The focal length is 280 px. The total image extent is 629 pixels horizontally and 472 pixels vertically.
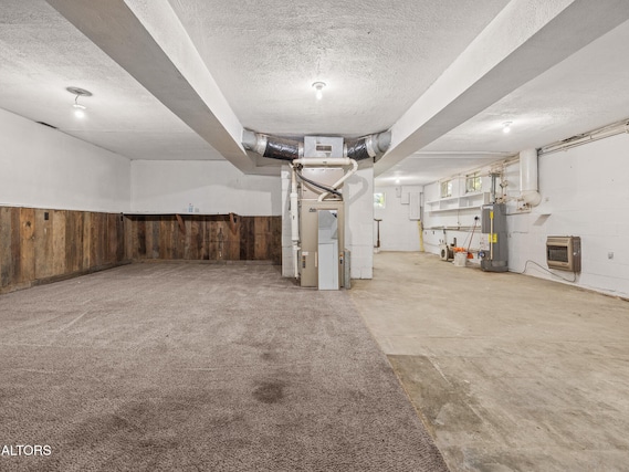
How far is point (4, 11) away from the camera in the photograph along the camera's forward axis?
197 cm

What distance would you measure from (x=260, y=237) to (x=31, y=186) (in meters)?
4.15

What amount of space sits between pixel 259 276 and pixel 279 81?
3.34 m

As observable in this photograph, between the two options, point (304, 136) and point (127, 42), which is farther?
point (304, 136)

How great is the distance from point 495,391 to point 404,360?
55 cm

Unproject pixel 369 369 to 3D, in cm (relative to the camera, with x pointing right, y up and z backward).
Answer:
(36, -87, -186)

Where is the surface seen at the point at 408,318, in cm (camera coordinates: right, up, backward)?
(97, -86, -299)

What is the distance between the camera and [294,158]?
15.1 feet

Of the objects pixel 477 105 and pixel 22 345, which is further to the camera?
pixel 477 105

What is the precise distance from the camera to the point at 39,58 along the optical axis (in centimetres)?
256

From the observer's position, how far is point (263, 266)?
661 centimetres

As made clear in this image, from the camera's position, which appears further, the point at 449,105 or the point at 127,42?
the point at 449,105

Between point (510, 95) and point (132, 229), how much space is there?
7705mm

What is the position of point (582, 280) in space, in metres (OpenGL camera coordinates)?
(4.31, -0.71, -4.75)

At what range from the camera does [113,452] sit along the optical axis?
1.12 metres

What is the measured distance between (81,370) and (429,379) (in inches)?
86.2

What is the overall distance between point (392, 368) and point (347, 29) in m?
2.53

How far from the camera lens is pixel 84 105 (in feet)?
11.9

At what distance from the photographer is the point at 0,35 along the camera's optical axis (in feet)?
7.35

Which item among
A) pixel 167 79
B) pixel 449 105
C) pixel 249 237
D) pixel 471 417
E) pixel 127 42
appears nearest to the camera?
pixel 471 417

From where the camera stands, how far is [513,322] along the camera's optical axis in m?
2.93

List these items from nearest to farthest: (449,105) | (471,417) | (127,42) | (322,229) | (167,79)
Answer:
1. (471,417)
2. (127,42)
3. (167,79)
4. (449,105)
5. (322,229)

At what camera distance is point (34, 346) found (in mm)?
2088
